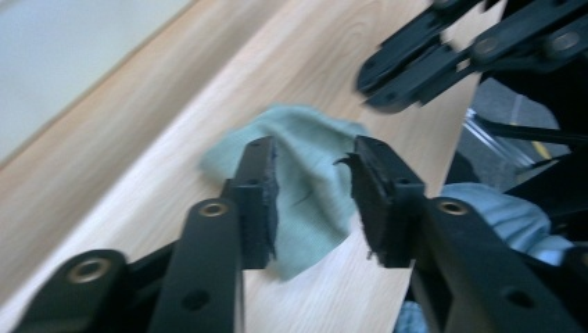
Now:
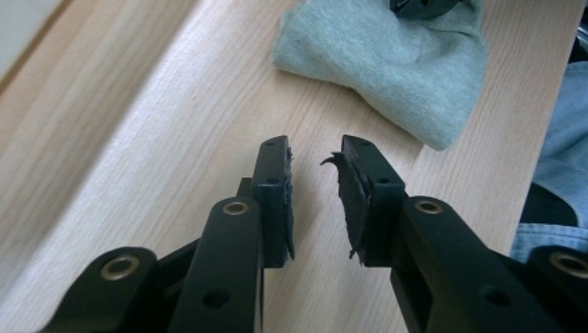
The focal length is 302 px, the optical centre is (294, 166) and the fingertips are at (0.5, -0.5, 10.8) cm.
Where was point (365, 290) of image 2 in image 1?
out of view
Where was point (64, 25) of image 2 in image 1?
[58, 129]
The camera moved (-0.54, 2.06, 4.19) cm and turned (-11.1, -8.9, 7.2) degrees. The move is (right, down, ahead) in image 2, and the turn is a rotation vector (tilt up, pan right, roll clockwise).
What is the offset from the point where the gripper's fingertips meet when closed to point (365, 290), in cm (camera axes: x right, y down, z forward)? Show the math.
Match in image 1: out of view, so can't triangulate
Estimated depth ≈ 12.3 cm
Right of the camera = (x − centre x) × depth ÷ focal length = (365 − 294) × 12.3 ÷ 302 = 2.9 cm
Down from the camera = (y − centre y) × depth ÷ focal length = (290 − 166) × 12.3 ÷ 302 = 5.1 cm
From the fingertips = (right, down, depth) − fingertips = (2.9, 5.1, 12.3) − (0.5, -0.5, 10.8) = (2.4, 5.6, 1.5) cm
Between the fingers? no
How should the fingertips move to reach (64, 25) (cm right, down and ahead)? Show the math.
Match in image 1: (58, 129)
Lens distortion: small
With the camera's turn undone = (58, 129) rotated by (11.1, 8.9, -7.2) degrees = (114, 100)
Shift in y = 100 − 25 = 75 px
Pixels from centre = 100 − 166 = -66 px
Depth = (focal length × move down − pixels from centre × move ahead) ÷ shift = (302 × 2.06 − (-66) × 4.19) ÷ 75 = (622.12 − (-276.54)) ÷ 75 = 898.66 ÷ 75 = 12.0 cm
Right of the camera = (x − centre x) × depth ÷ focal length = (64 − 294) × 12.0 ÷ 302 = -9.1 cm
Down from the camera = (y − centre y) × depth ÷ focal length = (25 − 166) × 12.0 ÷ 302 = -5.6 cm
From the fingertips = (right, down, depth) − fingertips = (-9.1, -5.6, 12.0) − (0.5, -0.5, 10.8) = (-9.6, -5.1, 1.2) cm
Between the fingers? no
